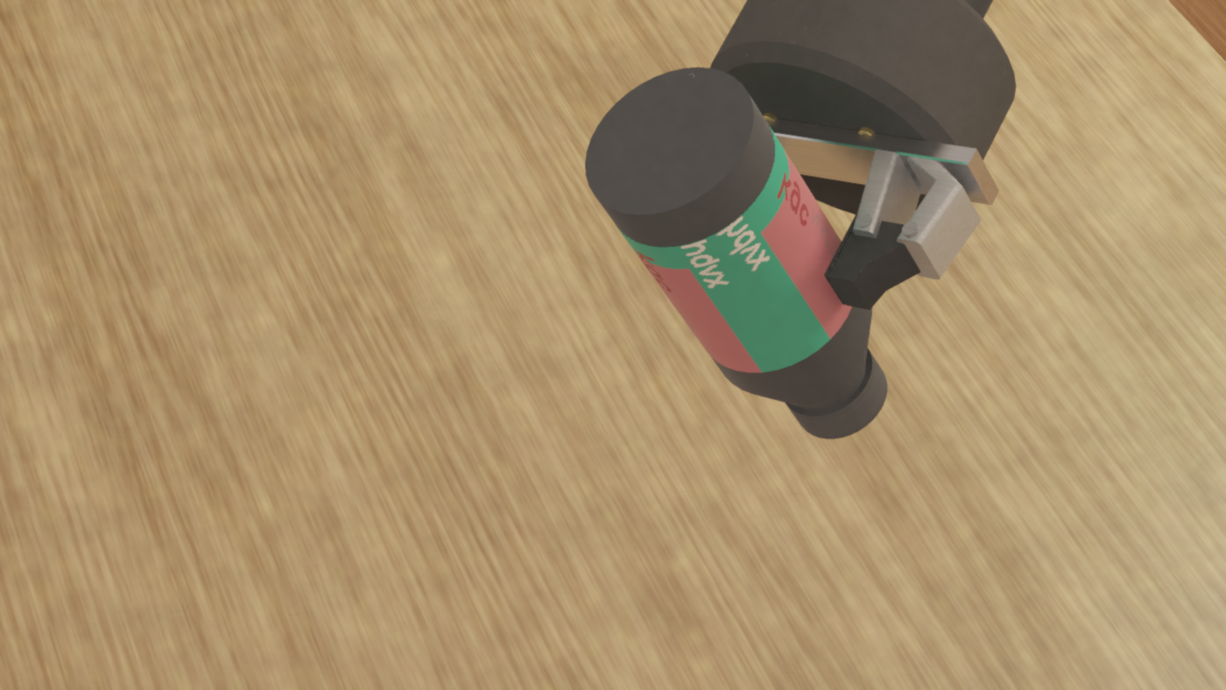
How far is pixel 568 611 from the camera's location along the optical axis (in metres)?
2.081

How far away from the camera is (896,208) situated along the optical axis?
0.782 metres

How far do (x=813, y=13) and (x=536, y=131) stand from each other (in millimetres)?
1771

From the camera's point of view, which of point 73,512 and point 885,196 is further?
point 73,512

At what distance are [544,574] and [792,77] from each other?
135.1cm

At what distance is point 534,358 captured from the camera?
7.553 ft

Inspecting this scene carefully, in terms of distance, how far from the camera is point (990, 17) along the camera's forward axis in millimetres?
2719

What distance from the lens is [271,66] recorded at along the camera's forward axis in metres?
2.612

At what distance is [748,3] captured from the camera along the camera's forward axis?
81.0 centimetres

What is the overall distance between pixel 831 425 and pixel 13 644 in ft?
4.354

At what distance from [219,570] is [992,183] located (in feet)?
4.588

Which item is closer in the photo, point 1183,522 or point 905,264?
point 905,264

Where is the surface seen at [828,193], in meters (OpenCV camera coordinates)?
(0.066, -0.046, 0.837)

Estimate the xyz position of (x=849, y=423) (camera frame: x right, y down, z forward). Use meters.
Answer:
(0.071, 0.023, 0.825)

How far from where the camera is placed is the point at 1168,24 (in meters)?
2.720

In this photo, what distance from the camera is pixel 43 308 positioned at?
2.329 m

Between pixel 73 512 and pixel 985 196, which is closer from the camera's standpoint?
pixel 985 196

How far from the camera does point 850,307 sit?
2.581ft

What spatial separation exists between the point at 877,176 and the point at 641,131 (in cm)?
7.4

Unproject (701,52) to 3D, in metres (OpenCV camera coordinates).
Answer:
(0.085, -0.281, 2.653)

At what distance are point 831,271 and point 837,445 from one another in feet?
4.823
